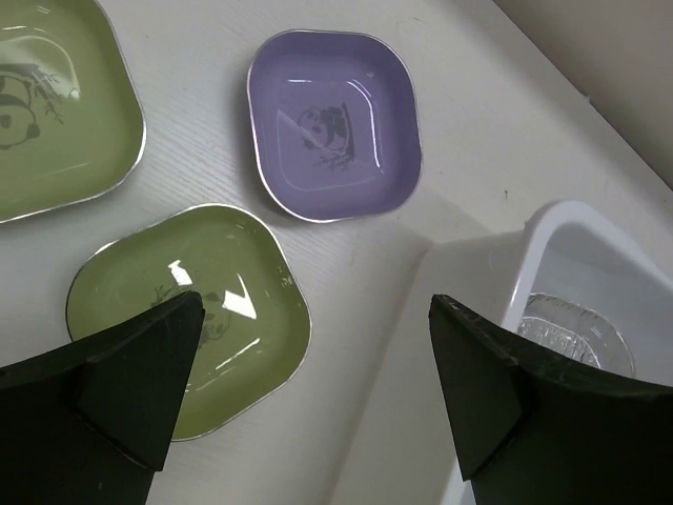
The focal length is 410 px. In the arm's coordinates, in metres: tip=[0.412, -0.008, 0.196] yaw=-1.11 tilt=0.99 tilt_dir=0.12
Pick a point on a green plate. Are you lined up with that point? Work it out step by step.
Green plate: at (216, 251)
Where the gripper would land if it went straight down: (214, 283)
Offset right in the picture ~ 0.001 m
Offset up in the picture ~ 0.024 m
Picture right, in the arm's axes = (cos(yaw), sin(yaw)) = (cos(-1.11), sin(-1.11)) = (0.445, -0.896)
Picture up, in the arm's axes = (-sin(yaw), cos(yaw)) = (0.896, 0.445)
Move = offset right * picture right + offset up * picture up = 0.001 * (0.445, -0.896) + 0.024 * (0.896, 0.445) = (0.022, 0.010) m
Target = tip + move = (0.412, -0.008) + (0.022, 0.010) = (0.434, 0.002) m
Length of the move = sqrt(0.022**2 + 0.010**2) = 0.024 m
Lined up (within 0.02 m)? 0.024 >= 0.02, so no
